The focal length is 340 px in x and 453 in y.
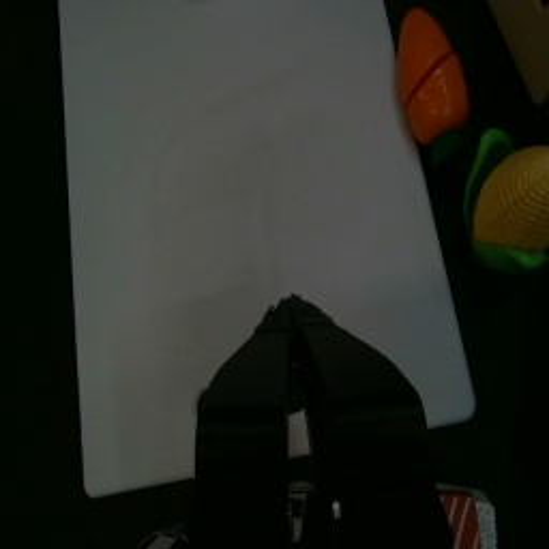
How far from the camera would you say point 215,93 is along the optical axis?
0.28 meters

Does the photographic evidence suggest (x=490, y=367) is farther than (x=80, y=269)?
No

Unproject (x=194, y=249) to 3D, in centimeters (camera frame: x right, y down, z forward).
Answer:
(-6.3, -1.3, 25.9)

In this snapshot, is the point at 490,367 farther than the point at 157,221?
No

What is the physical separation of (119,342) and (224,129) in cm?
14.9

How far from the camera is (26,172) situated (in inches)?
11.87

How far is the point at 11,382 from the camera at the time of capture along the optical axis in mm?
273

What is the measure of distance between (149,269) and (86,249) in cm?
5.9

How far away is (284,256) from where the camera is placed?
0.804ft

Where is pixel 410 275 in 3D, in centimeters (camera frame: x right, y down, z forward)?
(9.1, 0.1, 22.7)

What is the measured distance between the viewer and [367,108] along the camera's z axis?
250mm

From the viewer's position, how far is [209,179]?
0.870 feet

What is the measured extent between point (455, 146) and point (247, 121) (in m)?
0.15

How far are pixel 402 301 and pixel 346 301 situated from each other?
3.7 cm

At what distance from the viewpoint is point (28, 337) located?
276 millimetres

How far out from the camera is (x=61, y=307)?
274 millimetres

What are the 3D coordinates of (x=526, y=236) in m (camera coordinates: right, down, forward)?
(0.125, -0.013, 0.166)

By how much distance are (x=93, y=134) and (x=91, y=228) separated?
0.214 ft

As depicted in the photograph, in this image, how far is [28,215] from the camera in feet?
0.96

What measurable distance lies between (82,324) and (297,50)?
0.779 feet

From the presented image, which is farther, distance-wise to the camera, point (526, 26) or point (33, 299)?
point (33, 299)
